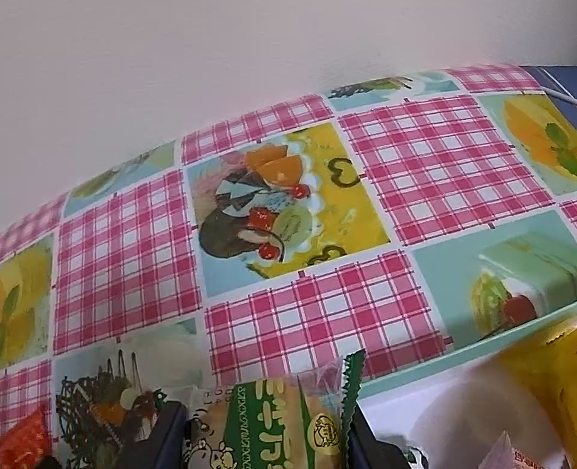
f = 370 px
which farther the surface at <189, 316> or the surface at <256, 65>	The surface at <256, 65>.
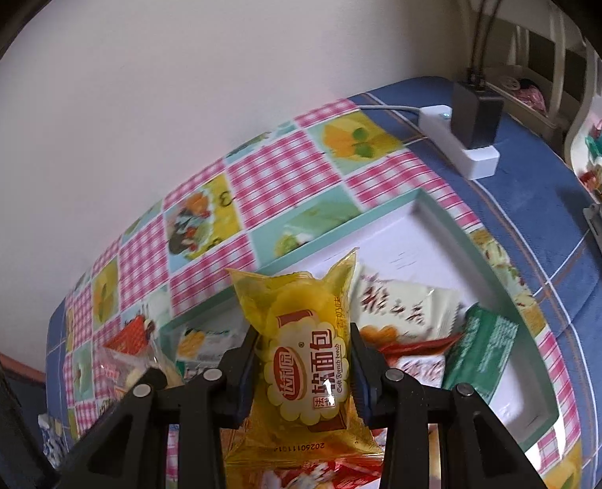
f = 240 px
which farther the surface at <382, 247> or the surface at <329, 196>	The surface at <329, 196>.
